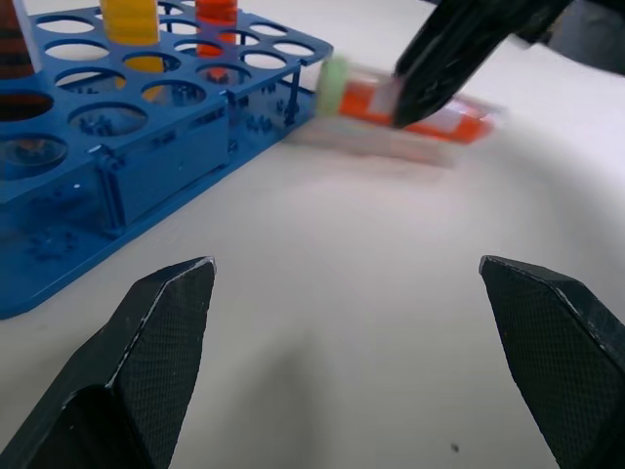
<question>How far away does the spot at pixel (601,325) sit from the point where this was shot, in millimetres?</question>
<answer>63</answer>
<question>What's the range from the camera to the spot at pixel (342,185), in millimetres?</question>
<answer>223</answer>
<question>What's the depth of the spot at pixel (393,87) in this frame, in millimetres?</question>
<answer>207</answer>
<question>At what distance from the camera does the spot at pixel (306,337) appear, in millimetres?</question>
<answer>144</answer>
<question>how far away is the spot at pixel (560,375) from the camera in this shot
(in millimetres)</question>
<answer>70</answer>
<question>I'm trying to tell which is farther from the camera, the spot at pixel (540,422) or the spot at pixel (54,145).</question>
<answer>spot at pixel (54,145)</answer>
